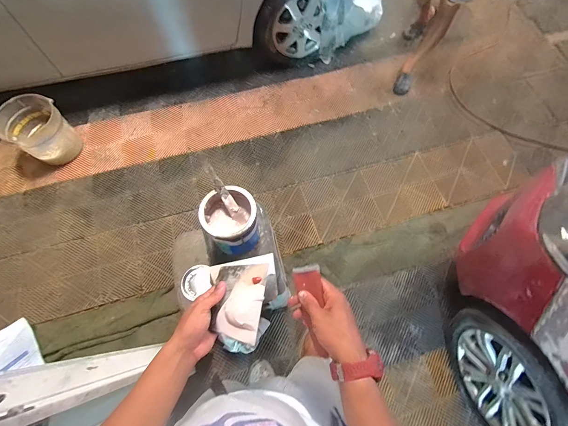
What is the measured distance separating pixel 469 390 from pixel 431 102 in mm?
1735

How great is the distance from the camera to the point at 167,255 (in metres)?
1.546

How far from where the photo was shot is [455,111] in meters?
1.965

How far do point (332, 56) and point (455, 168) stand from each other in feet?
3.883

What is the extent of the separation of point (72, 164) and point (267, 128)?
120.4 centimetres

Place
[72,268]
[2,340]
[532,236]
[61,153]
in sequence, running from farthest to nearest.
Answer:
[61,153] → [72,268] → [532,236] → [2,340]

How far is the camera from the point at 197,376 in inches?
51.80

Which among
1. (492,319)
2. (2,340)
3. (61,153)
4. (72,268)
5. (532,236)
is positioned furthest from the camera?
(61,153)

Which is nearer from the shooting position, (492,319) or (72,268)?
(492,319)

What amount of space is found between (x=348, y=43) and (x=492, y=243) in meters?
1.786

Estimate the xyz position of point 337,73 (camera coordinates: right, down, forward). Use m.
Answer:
(0.399, -1.041, 2.110)

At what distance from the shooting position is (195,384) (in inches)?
51.19

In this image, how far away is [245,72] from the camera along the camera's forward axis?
2034 mm

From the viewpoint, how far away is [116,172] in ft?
5.625

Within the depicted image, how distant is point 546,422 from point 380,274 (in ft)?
2.503

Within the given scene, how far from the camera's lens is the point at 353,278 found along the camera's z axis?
1531 mm

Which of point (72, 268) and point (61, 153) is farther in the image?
point (61, 153)

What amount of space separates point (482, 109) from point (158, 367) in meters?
2.363

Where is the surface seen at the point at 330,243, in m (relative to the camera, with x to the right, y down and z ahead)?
(0.263, 0.170, 1.604)

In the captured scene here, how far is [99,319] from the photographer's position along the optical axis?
1.412 m

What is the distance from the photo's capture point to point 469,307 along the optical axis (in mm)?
1233

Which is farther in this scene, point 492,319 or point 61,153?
point 61,153

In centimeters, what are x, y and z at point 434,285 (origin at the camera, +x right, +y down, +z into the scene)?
(77.4, 37.3, 146.8)
